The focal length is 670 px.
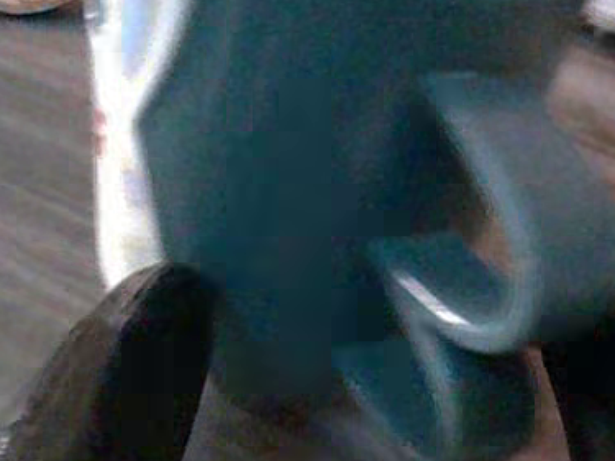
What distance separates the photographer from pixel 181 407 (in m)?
0.091

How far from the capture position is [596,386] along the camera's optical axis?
0.248ft

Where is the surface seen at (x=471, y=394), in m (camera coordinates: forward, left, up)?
(0.070, -0.018, -0.018)

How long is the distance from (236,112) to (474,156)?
3.0 cm

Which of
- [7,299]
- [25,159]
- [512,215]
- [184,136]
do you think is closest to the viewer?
[512,215]

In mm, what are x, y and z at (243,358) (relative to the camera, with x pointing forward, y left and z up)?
(114, 11, -22)

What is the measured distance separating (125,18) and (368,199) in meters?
0.041

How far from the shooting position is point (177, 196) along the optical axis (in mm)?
94

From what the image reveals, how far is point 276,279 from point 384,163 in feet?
0.083

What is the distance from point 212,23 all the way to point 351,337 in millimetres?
54

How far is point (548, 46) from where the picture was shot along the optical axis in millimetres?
84

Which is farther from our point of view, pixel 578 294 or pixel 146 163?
pixel 146 163

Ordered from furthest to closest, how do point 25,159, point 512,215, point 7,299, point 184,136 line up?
point 25,159
point 7,299
point 184,136
point 512,215

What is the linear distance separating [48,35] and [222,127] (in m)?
0.210

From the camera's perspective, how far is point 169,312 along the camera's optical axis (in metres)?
0.086

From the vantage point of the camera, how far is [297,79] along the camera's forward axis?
0.252 ft

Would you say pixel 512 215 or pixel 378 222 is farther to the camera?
pixel 378 222

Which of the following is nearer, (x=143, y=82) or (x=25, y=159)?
(x=143, y=82)

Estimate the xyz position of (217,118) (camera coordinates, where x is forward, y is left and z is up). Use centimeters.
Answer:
(8.3, 1.1, 1.4)

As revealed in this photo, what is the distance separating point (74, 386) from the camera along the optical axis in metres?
0.066

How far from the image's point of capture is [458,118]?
0.072 m

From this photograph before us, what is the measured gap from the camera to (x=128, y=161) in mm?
98
